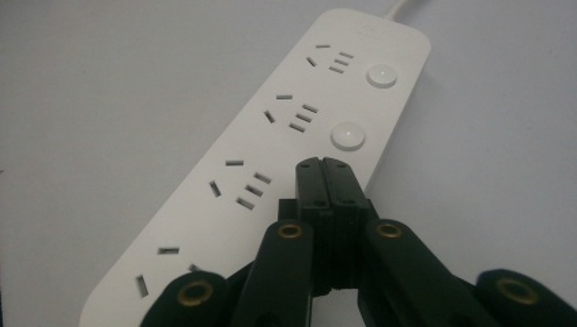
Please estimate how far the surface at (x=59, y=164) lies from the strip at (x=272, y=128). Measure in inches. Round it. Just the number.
5
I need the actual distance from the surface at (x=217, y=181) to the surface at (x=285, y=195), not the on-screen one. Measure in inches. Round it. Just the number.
1
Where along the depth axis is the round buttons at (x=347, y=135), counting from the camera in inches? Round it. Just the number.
5
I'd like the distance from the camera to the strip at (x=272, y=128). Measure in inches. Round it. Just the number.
5
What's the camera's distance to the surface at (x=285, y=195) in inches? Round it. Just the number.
5
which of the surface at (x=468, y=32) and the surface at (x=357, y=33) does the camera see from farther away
surface at (x=468, y=32)
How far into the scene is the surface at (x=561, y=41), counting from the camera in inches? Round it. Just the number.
8
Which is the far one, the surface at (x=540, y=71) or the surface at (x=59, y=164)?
surface at (x=540, y=71)
